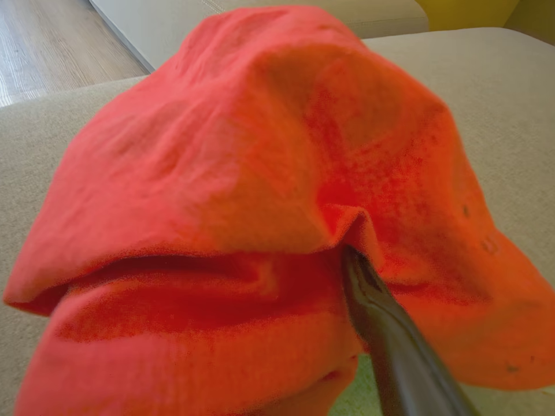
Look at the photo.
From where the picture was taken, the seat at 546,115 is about 30.7 cm away.
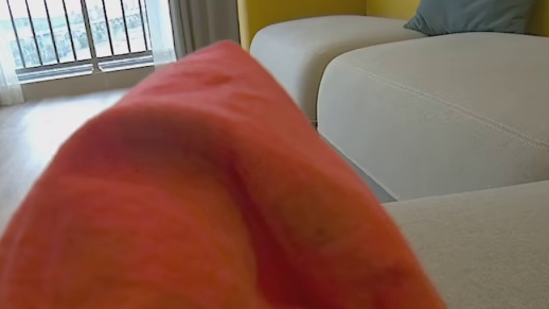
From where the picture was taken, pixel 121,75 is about 346.5 cm away.
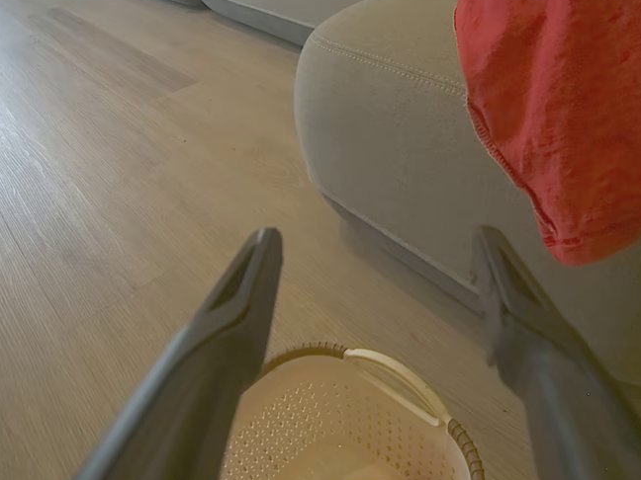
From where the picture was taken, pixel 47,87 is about 140.0 cm away.
